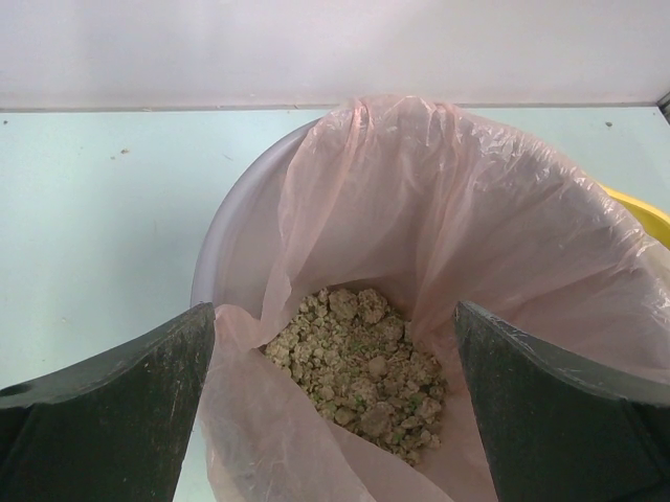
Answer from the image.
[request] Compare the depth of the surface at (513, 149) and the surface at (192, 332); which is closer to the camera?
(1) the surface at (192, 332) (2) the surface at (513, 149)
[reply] 1
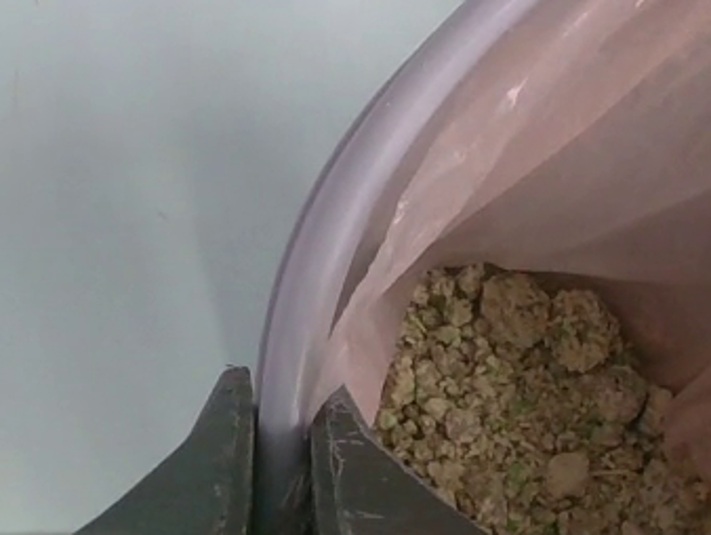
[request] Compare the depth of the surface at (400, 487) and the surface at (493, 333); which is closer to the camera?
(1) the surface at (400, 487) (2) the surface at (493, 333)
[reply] 1
